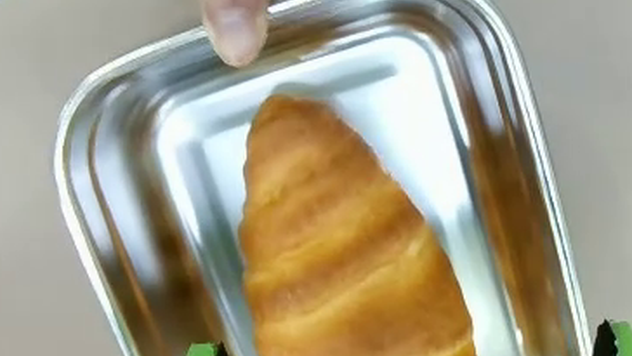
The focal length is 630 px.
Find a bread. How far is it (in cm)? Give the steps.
Pixel: (360, 287)
Endpoints: (250, 311), (453, 272)
Size in the image = √((453 − 250)² + (311 − 272)²) = 207 px
True size ≈ 6.3 cm
Distance from the camera = focal length × true size ÷ size in the image = 630 × 6.3 ÷ 207 = 19.2 cm
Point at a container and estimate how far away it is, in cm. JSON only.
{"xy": [111, 129], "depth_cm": 17.5}
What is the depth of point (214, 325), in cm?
21.7
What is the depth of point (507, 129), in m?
0.172
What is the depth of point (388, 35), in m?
0.199
